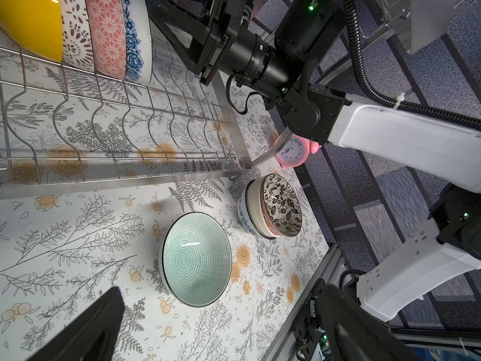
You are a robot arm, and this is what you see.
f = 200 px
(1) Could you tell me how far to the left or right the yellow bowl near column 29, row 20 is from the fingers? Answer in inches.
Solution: 7.4 to the left
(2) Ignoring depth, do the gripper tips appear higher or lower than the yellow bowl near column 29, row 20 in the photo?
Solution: lower
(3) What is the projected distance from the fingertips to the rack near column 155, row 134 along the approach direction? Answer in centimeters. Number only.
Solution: 29.8
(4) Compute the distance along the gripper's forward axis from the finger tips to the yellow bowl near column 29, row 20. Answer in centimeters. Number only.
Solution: 18.1
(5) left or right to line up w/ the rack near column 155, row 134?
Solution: left
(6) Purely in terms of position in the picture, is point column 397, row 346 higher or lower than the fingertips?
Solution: lower
